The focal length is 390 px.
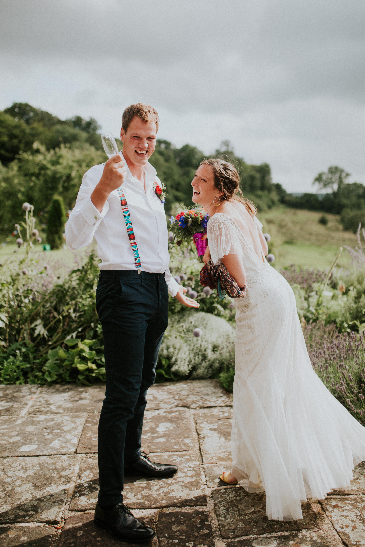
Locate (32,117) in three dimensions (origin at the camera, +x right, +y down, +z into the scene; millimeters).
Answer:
(-15628, -16250, 40656)

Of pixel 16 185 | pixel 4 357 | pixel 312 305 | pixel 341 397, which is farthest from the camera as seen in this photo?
pixel 16 185

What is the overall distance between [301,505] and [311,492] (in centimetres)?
19

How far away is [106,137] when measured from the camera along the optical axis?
5.30 ft

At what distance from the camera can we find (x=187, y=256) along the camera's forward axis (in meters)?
4.65

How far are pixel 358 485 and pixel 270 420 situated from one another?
0.73 m

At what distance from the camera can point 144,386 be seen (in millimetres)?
2258

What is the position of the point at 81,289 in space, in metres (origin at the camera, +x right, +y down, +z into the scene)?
(-1.08, 0.17, 4.19)

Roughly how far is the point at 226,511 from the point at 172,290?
4.05 feet

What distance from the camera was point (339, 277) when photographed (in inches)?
238

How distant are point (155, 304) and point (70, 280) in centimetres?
248

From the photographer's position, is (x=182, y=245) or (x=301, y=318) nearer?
(x=182, y=245)

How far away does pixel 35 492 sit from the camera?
7.30 ft

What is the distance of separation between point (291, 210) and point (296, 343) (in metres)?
13.2

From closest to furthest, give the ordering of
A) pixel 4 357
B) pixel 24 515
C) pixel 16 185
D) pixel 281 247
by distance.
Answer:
pixel 24 515 → pixel 4 357 → pixel 281 247 → pixel 16 185

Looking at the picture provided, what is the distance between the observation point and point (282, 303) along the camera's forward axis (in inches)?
85.7

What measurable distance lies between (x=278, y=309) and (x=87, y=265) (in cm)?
254

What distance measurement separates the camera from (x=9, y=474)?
2.39m

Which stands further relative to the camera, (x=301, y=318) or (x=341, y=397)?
(x=301, y=318)

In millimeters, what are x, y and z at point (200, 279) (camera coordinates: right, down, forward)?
(107, 35, 2279)

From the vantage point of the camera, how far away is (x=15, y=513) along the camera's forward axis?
207cm

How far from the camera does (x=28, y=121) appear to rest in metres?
41.2

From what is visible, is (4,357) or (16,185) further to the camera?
(16,185)
